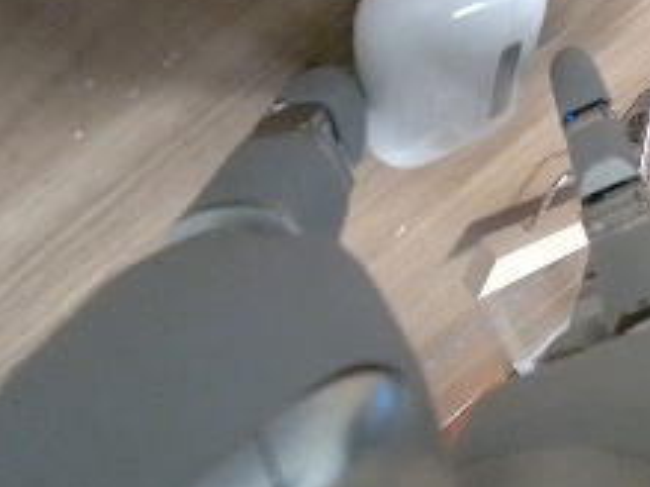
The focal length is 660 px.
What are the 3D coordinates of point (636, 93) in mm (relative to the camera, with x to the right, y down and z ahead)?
(129, -57, 253)

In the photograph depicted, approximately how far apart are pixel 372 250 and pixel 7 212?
0.416 feet

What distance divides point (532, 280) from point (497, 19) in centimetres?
31.8

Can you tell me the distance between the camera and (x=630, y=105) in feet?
0.86

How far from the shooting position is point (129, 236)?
176 mm

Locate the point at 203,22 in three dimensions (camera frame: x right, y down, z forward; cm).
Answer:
(-2.0, -3.7, 13.0)

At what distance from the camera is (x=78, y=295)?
7.39 inches

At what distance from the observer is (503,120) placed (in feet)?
0.51

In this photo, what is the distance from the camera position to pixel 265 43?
0.14 metres

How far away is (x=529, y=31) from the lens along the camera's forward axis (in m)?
0.14

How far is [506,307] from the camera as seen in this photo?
44.6 centimetres

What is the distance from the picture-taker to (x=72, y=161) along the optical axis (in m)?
0.15

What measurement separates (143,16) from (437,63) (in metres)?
0.05

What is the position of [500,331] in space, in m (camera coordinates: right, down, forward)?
(0.133, 0.063, 0.505)

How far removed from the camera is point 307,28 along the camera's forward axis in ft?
0.46
